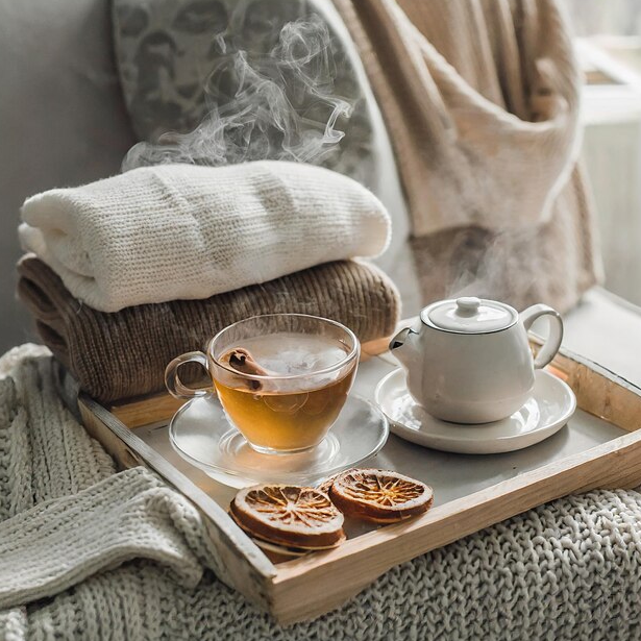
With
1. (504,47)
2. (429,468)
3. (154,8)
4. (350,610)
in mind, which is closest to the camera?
(350,610)

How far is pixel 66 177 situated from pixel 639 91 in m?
1.36

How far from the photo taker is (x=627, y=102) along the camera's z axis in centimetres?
192

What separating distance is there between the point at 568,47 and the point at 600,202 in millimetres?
646

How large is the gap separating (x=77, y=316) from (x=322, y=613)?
1.22 feet

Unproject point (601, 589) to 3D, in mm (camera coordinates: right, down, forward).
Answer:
(216, 207, 667)

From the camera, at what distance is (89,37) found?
1.14 metres

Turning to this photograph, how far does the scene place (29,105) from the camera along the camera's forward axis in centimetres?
111

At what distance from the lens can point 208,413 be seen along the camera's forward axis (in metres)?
0.79

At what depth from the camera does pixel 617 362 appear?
1.15m

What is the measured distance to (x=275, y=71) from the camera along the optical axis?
115 centimetres

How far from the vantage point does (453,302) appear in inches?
31.2

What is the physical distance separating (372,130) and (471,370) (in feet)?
1.88

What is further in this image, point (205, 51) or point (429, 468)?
point (205, 51)

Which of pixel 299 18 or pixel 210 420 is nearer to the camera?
pixel 210 420

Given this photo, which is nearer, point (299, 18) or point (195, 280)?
point (195, 280)

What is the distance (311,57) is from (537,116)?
425 millimetres

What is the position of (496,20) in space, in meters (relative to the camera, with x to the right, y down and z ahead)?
(0.29, -0.49, 1.42)

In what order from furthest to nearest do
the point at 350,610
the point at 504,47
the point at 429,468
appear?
the point at 504,47 → the point at 429,468 → the point at 350,610

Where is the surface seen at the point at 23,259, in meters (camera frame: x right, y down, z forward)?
(-0.32, -0.07, 0.94)

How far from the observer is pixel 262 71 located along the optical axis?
1150 mm

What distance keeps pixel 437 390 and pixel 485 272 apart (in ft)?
2.09

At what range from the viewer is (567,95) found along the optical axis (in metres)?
1.37
